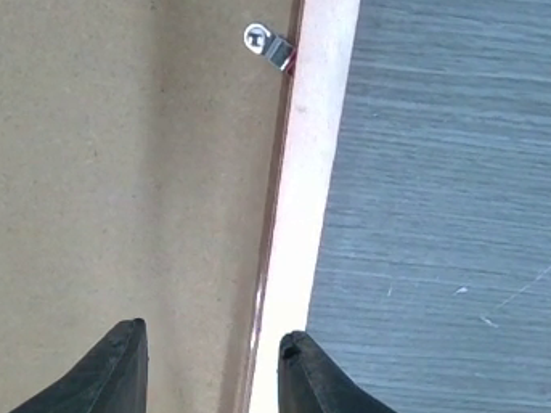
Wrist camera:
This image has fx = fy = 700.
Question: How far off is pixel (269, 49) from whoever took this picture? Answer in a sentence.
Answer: The depth of pixel (269, 49) is 216mm.

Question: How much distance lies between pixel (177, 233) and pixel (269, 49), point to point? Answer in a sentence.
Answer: Taking depth into account, pixel (177, 233) and pixel (269, 49) are 67mm apart.

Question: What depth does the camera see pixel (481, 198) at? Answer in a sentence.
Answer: Looking through the camera, pixel (481, 198) is about 247mm away.

